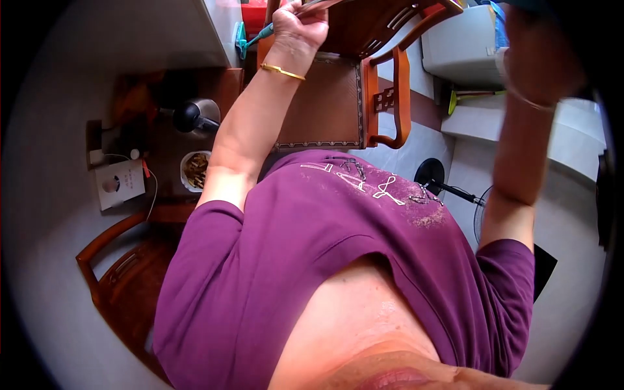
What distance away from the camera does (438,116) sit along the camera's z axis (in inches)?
51.19

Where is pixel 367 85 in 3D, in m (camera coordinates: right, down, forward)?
(0.314, -0.579, 0.854)

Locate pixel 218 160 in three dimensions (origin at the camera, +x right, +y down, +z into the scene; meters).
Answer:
(-0.118, -0.054, 0.255)

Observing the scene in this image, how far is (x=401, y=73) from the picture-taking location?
25.30 inches

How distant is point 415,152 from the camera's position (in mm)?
1402

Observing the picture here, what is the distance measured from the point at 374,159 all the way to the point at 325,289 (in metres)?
1.345

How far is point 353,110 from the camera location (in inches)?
35.43

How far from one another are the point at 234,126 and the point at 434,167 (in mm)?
1681

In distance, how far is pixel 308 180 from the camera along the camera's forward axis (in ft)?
0.660

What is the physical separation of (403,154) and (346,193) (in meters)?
1.446

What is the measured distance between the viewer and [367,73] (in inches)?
32.65

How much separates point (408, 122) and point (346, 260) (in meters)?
0.798

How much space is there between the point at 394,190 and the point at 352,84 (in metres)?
0.838

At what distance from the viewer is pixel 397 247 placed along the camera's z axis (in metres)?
0.158

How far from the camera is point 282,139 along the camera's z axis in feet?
2.920

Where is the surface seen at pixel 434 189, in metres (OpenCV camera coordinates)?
(1.134, -0.095, 1.488)

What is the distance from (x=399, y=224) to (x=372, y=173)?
0.100m

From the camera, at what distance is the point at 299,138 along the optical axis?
90.1 centimetres
